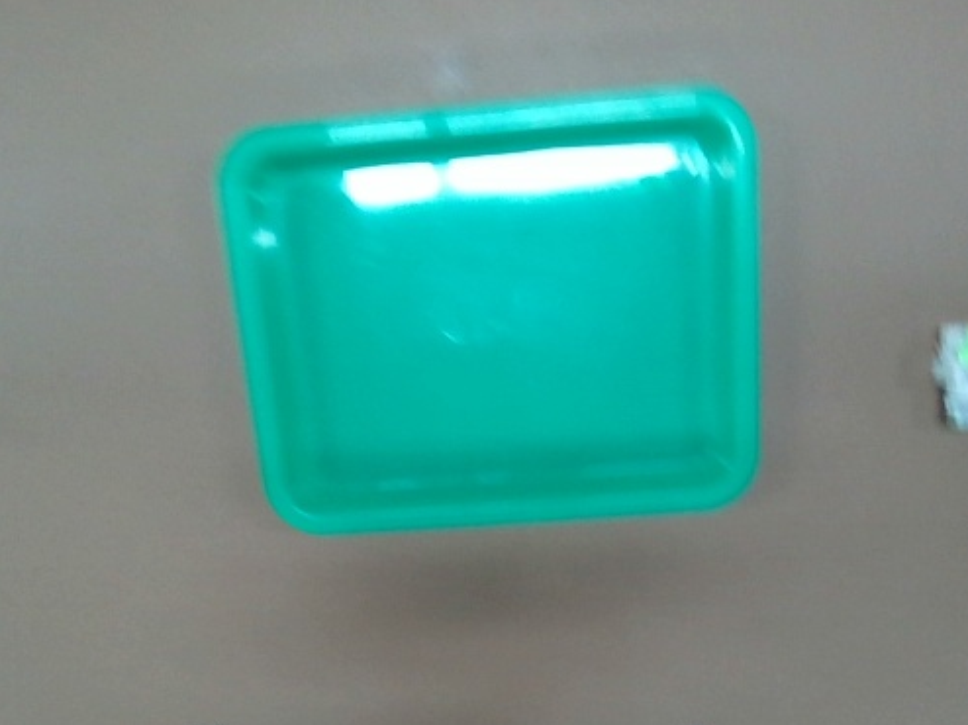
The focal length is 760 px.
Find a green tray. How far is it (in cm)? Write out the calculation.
Position in the image: (498, 300)
Edge pixels: (242, 335), (757, 292)
Size in pixels = √((757 − 242)² + (335 − 292)²) = 517 px
Physical size ≈ 33.1 cm
Depth = focal length × physical size ÷ size in pixels = 760 × 33.1 ÷ 517 = 48.7 cm
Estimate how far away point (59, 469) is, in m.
0.56
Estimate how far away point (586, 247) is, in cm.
49.9
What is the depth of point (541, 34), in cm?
46.6
